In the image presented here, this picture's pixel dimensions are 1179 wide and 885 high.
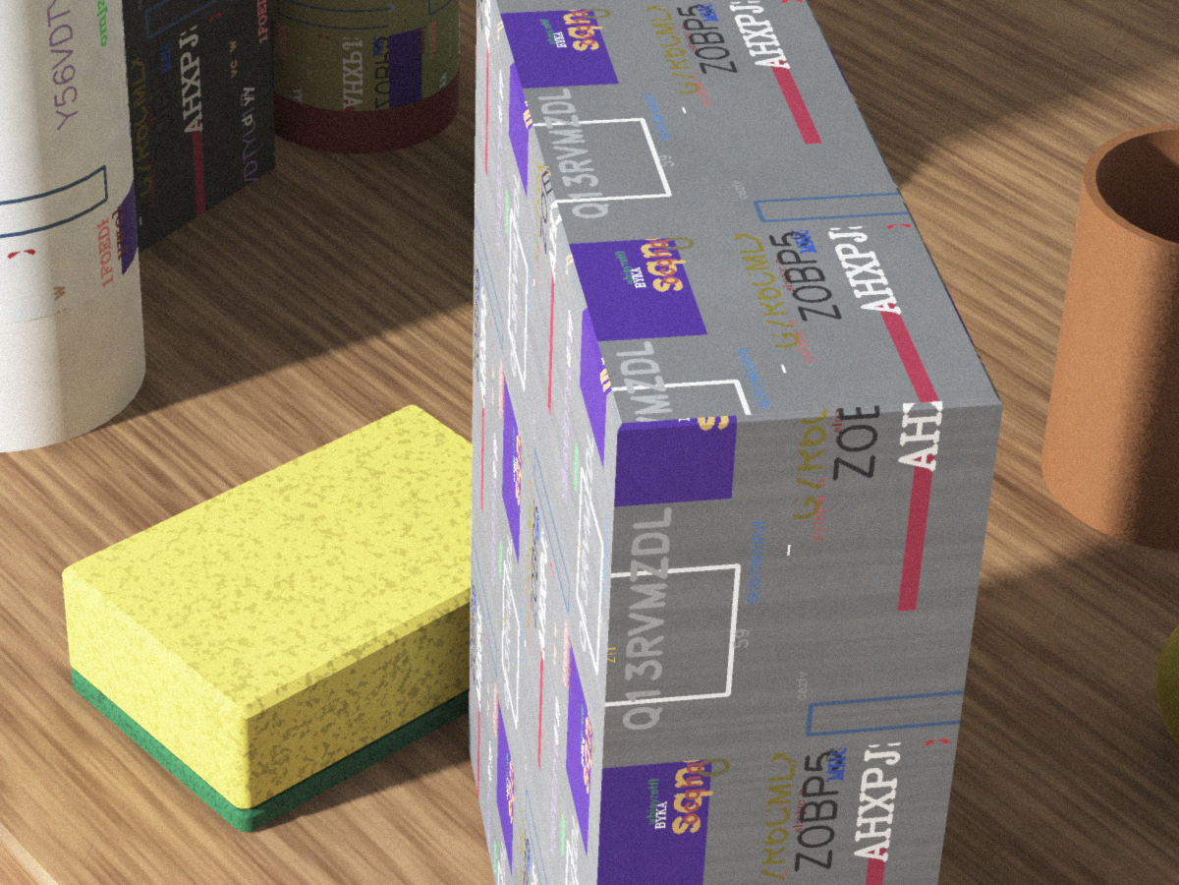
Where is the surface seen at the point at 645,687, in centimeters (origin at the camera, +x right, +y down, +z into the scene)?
(0.9, 3.9, 47.1)

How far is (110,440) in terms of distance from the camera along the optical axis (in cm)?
78.2

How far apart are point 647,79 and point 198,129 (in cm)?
35.5

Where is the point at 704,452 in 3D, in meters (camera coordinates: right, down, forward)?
(0.017, 0.002, 0.445)

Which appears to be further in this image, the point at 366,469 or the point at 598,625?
the point at 366,469

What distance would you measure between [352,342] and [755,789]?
359 mm

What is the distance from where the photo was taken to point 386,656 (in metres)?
0.665

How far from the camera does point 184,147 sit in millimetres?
857

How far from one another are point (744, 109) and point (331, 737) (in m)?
0.208

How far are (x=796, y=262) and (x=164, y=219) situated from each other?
1.361 ft

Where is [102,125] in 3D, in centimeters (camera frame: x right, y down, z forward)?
(-12.2, -8.0, 74.3)

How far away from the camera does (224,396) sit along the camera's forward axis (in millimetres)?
800

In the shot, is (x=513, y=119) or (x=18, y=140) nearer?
(x=513, y=119)

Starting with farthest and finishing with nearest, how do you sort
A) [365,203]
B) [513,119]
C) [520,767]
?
[365,203] → [520,767] → [513,119]

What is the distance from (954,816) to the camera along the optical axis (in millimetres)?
673

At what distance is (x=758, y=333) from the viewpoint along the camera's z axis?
46.2cm

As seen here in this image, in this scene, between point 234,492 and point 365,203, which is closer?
point 234,492

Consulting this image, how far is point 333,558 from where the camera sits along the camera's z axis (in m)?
0.685

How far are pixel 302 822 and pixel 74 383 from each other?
16.4cm

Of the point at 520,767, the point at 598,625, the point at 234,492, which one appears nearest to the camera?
the point at 598,625

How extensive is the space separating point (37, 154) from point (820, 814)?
323mm

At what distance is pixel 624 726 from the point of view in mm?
475

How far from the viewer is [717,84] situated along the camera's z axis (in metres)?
0.528
